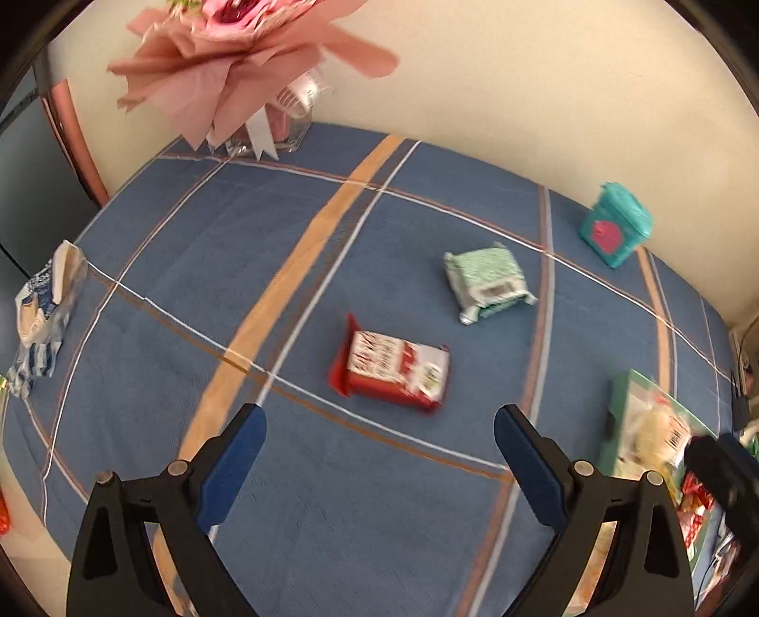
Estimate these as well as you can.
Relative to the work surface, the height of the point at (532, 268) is 0.0 centimeters.
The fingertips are 7.1 centimeters off the work surface.
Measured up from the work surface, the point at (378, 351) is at 2.2 centimeters.
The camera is 20.3 centimeters above the work surface.
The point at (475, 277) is 2.2 centimeters above the work surface.
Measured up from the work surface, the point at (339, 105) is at 2.1 centimeters.
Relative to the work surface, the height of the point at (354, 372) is 2.2 centimeters.
